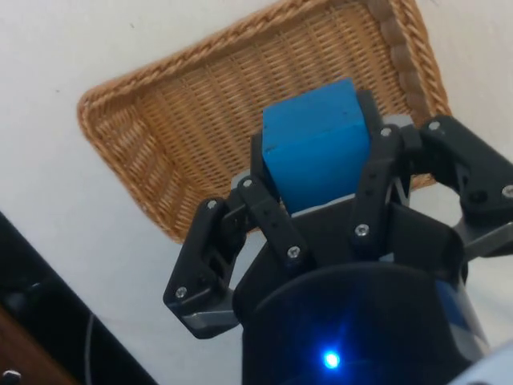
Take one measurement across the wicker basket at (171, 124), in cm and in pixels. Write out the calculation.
True span: about 29.4 cm
Opposite edges: (117, 174), (424, 28)
Span in pixels = sqrt((424 - 117)^2 + (174 - 28)^2) = 340 px
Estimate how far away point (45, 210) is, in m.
0.60
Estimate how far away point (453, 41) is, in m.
0.41
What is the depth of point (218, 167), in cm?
50.2
